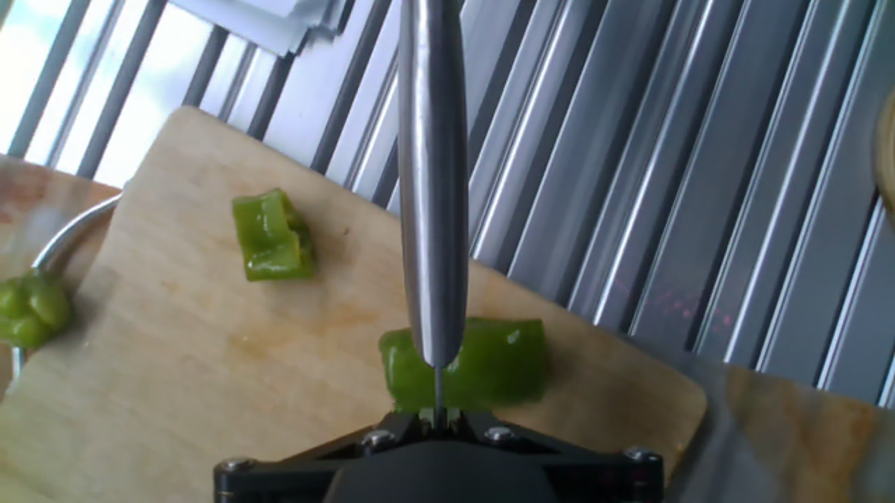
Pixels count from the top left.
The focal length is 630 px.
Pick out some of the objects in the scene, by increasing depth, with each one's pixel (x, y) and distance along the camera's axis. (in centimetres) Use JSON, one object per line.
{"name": "green pepper piece", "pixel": [499, 362], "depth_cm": 31.5}
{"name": "green pepper piece", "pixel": [35, 308], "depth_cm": 31.5}
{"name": "green pepper piece", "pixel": [274, 242], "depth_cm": 31.9}
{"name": "wooden cutting board", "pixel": [172, 365], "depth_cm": 33.4}

